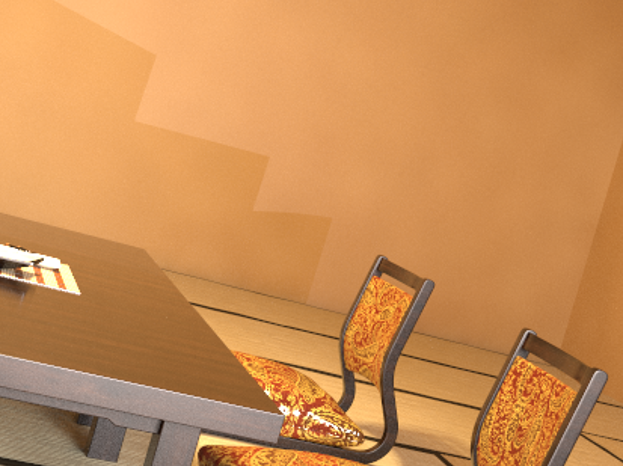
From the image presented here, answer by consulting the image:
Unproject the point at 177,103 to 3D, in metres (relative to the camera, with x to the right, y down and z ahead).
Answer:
(-0.66, -0.65, 6.77)

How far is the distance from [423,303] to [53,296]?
1.19 metres

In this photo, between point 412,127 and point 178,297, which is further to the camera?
point 412,127

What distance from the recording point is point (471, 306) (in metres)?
7.29

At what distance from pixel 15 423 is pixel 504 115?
449 cm

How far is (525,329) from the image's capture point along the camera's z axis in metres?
3.05

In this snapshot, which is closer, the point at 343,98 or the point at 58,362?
the point at 58,362

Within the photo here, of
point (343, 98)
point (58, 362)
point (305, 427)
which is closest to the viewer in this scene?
point (58, 362)

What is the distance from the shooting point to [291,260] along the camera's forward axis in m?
7.02

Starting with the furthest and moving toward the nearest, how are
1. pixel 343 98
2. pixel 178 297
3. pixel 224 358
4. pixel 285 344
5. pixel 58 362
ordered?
pixel 343 98 > pixel 285 344 > pixel 178 297 > pixel 224 358 > pixel 58 362

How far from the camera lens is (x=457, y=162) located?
7162 millimetres

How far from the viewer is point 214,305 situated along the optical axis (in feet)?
19.9

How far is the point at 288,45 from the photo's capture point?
6.86 m

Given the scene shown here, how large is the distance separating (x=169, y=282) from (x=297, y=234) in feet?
11.3

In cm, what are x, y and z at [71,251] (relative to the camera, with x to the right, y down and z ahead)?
(-64, 5, 367)

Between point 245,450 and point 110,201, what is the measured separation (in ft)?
13.1

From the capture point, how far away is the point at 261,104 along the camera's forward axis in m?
6.87

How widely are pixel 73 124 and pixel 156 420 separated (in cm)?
446

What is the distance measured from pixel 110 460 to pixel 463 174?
14.3ft

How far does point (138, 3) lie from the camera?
666 cm

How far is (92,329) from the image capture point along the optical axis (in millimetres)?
2604

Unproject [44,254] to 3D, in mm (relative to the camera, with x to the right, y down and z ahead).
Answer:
(-666, 53, 3463)
